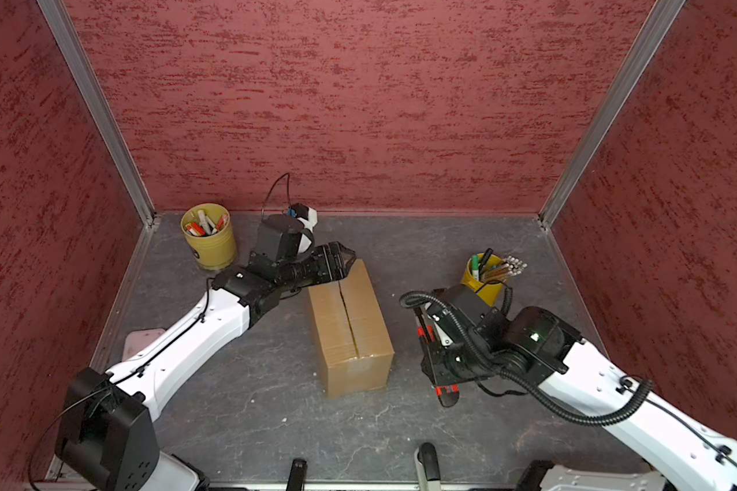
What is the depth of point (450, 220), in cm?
123.5
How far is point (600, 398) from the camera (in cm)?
44.0
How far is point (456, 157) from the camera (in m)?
1.11
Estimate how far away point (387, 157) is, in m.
1.10
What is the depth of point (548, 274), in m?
1.11
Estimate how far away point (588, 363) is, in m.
0.46
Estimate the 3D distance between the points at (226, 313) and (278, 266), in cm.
11.0
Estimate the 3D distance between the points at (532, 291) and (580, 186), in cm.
32.2
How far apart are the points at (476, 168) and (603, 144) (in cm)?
29.9
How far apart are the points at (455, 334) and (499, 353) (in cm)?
6.5
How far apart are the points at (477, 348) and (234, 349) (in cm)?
60.7
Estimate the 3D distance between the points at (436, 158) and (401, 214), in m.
0.21
